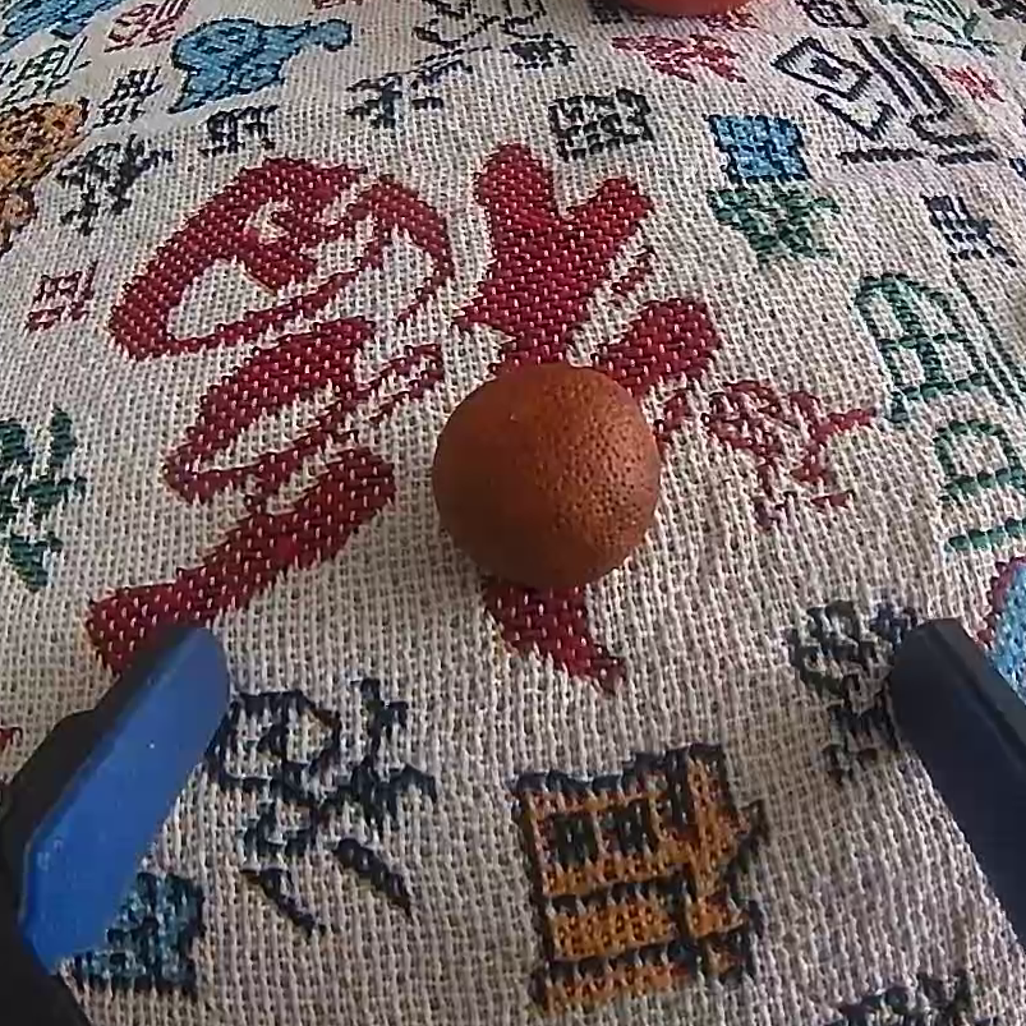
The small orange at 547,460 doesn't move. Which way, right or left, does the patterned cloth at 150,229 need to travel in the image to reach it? right
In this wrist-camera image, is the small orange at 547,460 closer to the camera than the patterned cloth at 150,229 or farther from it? closer
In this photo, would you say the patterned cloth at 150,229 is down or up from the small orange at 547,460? up
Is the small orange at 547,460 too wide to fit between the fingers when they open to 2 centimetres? yes
